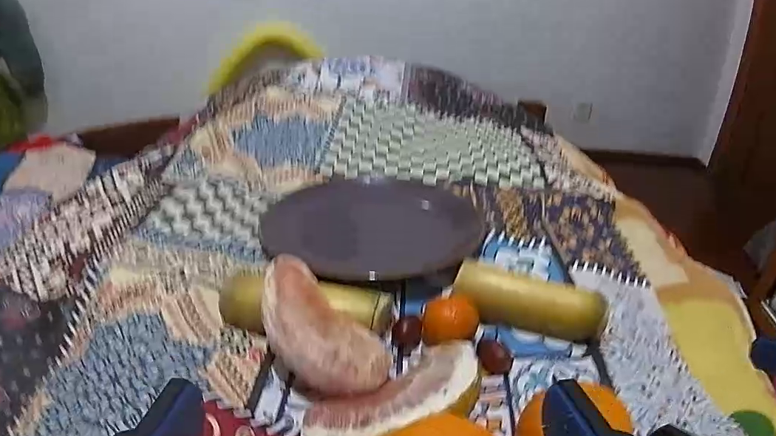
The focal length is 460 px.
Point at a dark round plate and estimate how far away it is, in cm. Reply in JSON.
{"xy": [383, 228], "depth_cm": 40.6}
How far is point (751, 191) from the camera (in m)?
1.53
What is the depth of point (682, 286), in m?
0.37
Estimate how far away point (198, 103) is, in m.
1.45
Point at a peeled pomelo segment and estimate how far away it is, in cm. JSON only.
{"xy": [342, 431], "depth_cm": 22.2}
